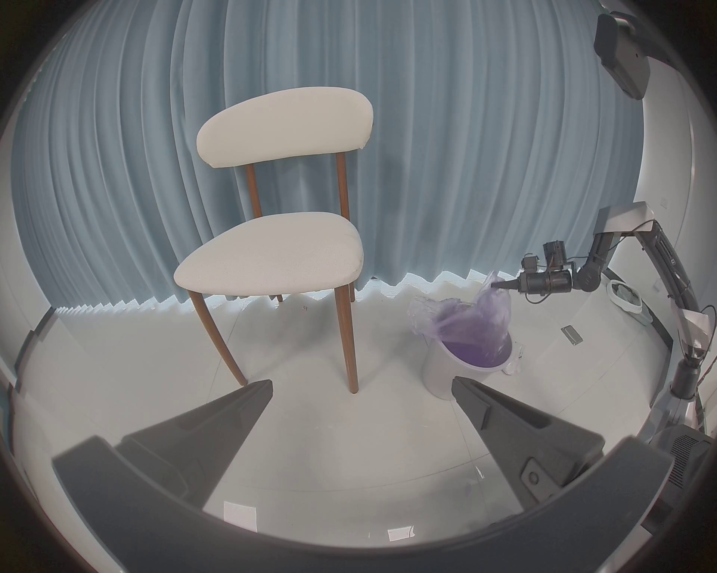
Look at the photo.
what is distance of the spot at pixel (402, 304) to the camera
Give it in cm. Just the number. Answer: 87.0
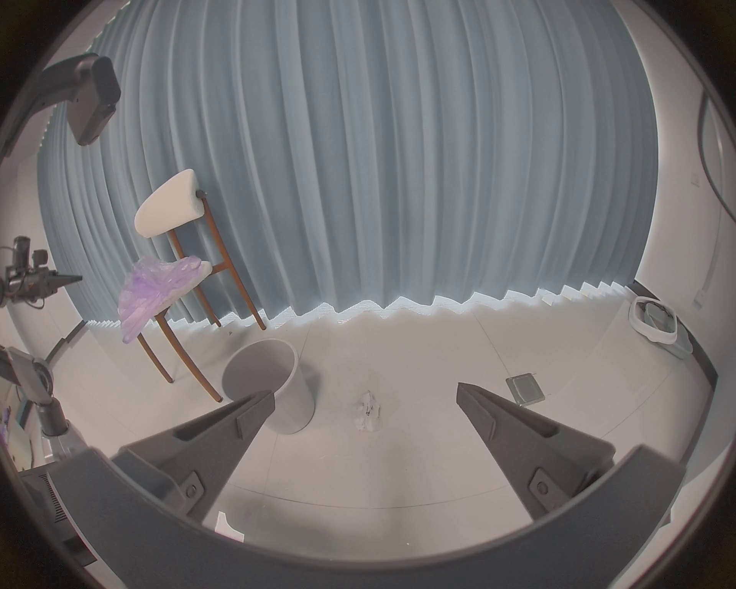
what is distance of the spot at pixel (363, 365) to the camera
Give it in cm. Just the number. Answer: 69.4
